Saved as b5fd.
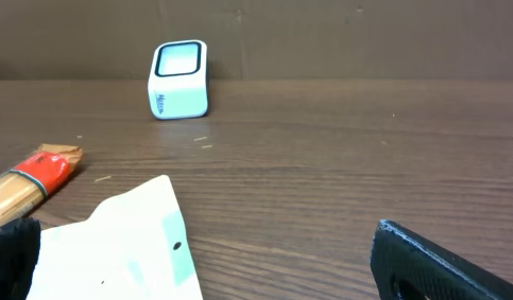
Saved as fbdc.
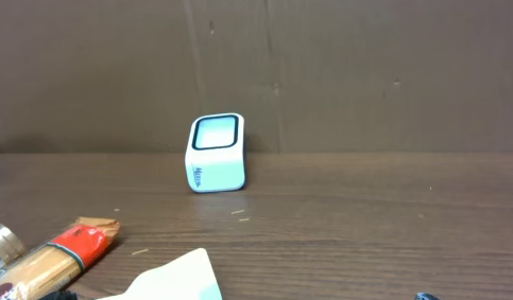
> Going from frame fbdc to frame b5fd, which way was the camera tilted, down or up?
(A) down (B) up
A
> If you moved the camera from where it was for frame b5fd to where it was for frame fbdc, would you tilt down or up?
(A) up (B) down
A
